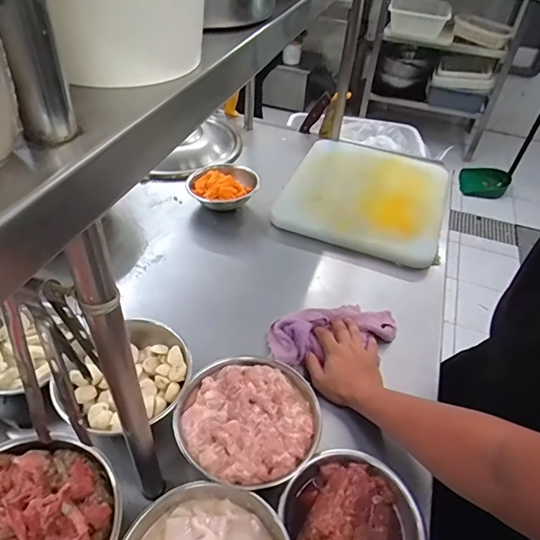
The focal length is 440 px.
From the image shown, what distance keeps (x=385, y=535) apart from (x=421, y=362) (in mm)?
375

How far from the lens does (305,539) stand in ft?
1.47

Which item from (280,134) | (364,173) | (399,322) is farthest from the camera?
(280,134)

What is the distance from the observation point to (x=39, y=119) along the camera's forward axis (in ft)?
0.69

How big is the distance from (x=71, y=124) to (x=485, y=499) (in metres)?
0.45

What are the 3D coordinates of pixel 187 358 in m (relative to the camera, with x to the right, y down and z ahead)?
(-0.111, 0.118, 0.589)

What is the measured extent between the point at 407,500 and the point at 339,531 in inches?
3.85

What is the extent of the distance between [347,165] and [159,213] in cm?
46.0

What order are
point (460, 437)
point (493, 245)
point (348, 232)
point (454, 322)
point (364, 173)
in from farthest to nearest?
point (493, 245) → point (454, 322) → point (364, 173) → point (348, 232) → point (460, 437)

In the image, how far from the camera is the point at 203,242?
891 millimetres

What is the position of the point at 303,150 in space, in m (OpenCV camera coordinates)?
(0.099, -0.361, 1.322)

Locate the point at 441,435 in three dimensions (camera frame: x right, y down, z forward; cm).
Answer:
(18.5, 17.8, 47.2)

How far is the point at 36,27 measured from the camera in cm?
18.9

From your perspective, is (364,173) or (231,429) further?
(364,173)

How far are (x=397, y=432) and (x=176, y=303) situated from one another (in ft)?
1.38

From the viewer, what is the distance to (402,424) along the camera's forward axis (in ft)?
1.74

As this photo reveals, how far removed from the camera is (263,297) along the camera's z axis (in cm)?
78.9

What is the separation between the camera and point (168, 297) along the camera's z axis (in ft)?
2.56

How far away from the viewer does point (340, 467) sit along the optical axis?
1.724 ft

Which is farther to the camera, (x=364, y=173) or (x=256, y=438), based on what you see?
(x=364, y=173)

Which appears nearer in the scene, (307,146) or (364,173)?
(364,173)

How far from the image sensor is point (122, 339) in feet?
1.10

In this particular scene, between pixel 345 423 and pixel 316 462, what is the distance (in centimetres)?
10.9
